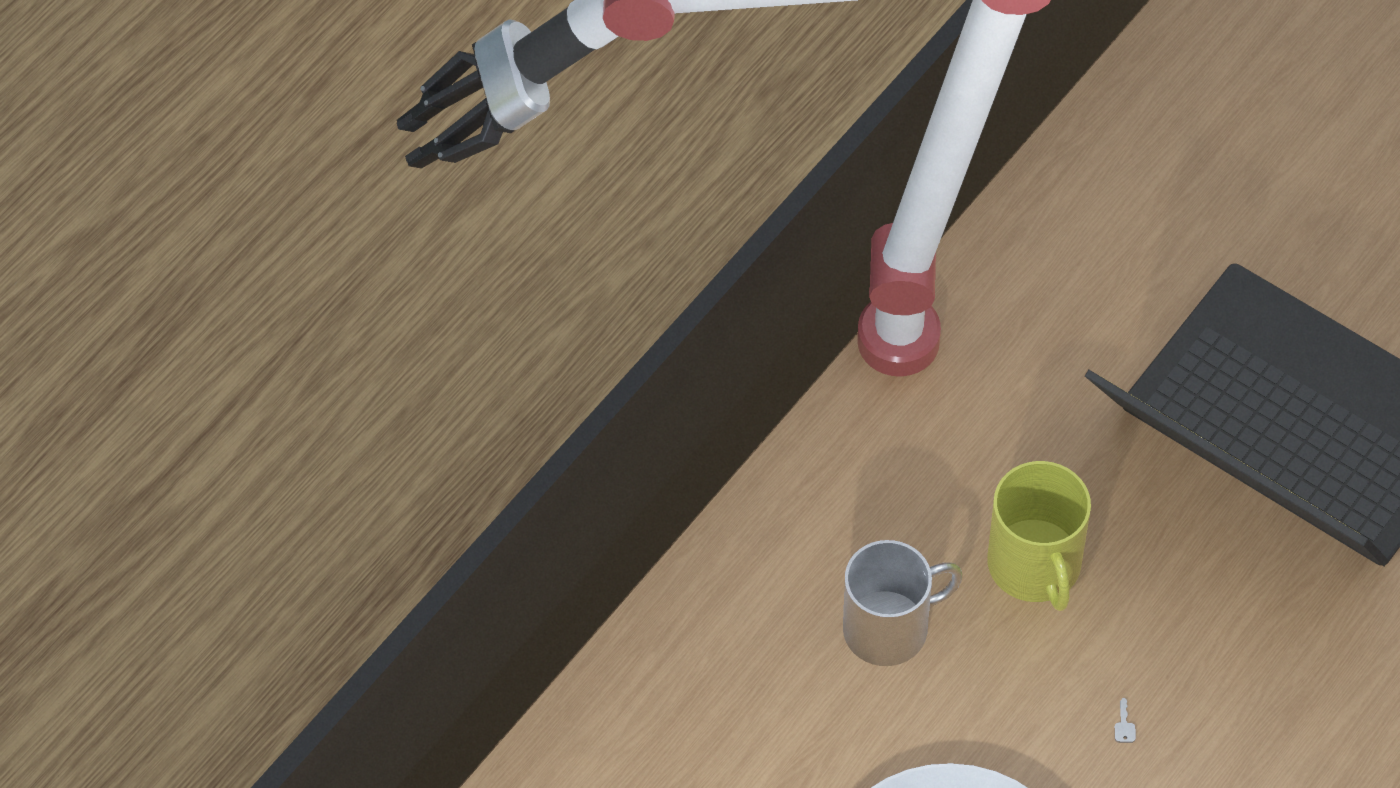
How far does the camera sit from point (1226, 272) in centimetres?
359.7

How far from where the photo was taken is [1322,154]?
12.086 feet

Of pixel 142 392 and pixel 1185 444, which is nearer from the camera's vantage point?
pixel 1185 444

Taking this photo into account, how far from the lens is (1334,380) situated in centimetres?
352.9

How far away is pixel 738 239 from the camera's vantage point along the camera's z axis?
4695mm

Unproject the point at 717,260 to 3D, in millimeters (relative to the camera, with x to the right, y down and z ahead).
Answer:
(23, -177, 4678)

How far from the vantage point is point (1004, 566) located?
3.388 meters

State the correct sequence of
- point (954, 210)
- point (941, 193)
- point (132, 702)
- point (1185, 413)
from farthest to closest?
point (132, 702) → point (954, 210) → point (1185, 413) → point (941, 193)

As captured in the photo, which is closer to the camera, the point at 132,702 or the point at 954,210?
the point at 954,210

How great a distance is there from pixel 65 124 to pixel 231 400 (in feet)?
1.667

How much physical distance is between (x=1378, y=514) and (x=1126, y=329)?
321 mm

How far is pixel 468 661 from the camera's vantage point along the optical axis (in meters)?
3.395

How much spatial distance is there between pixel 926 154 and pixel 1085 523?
38.3cm

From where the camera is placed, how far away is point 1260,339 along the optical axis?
355.5 centimetres

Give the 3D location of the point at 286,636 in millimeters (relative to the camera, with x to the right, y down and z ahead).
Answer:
(-515, 302, 4403)

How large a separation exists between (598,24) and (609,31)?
0.012 metres

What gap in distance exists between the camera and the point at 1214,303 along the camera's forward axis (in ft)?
11.739

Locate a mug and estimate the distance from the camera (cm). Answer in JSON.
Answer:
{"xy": [1038, 532], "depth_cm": 345.5}
